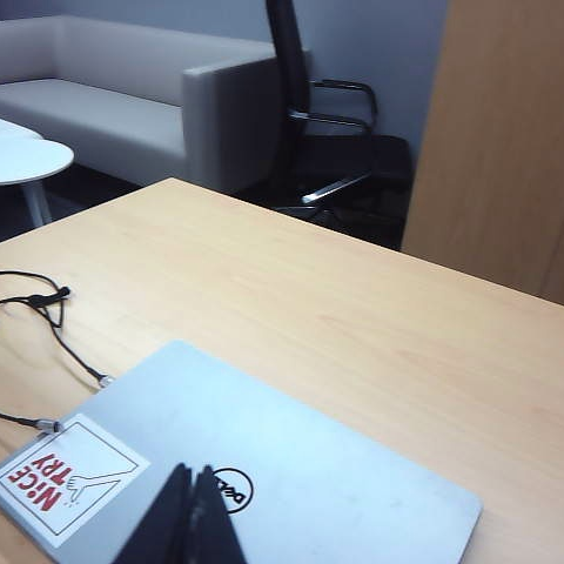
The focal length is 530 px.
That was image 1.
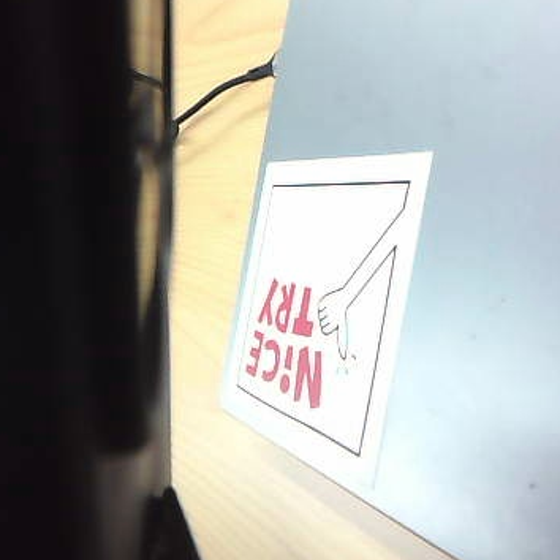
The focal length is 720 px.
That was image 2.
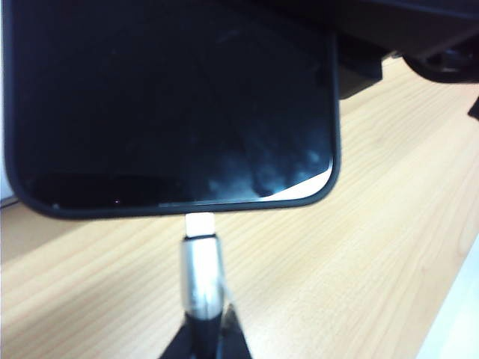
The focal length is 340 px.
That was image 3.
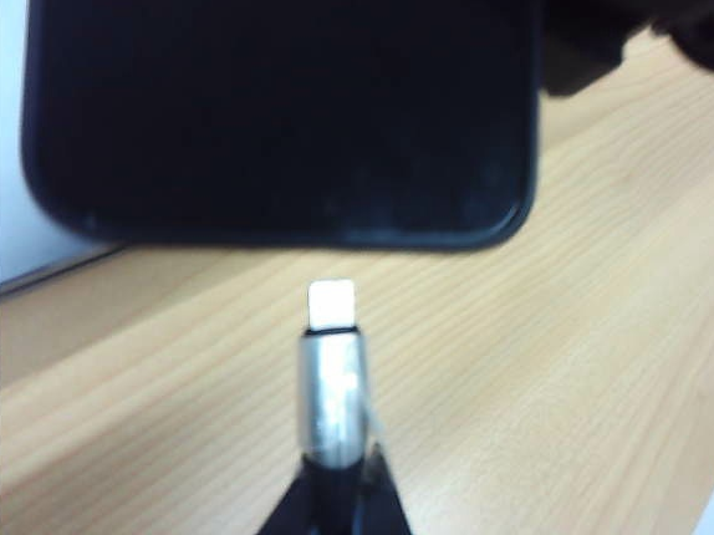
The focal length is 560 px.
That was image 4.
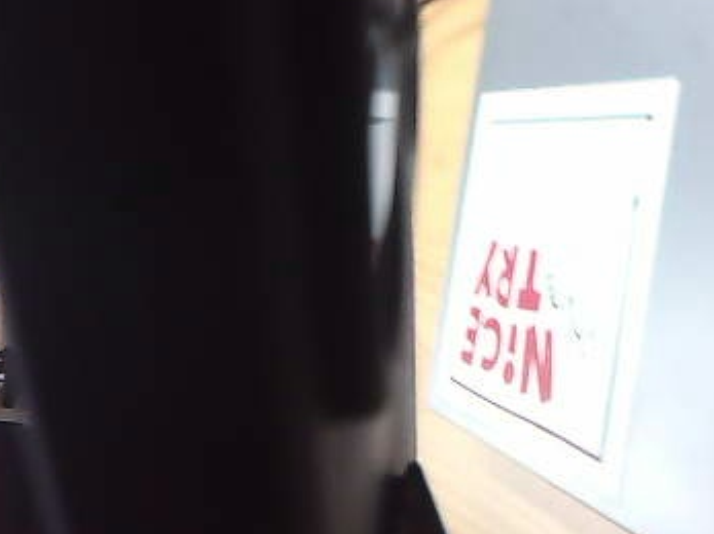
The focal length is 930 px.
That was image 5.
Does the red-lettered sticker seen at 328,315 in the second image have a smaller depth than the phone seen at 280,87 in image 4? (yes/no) No.
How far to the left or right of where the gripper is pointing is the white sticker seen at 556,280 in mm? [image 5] Right 34 millimetres.
